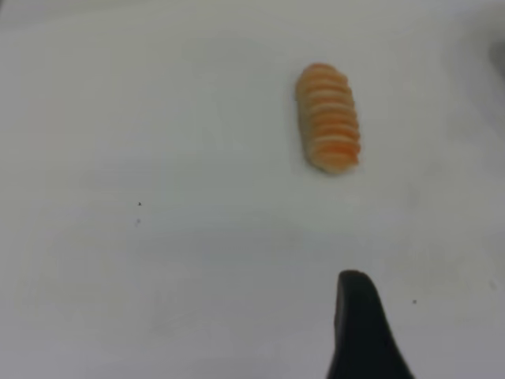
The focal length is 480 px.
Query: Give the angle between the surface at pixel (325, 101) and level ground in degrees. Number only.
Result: 5
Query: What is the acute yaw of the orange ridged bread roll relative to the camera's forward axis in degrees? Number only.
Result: 8
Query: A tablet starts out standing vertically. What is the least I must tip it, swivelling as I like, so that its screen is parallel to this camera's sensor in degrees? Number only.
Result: 61
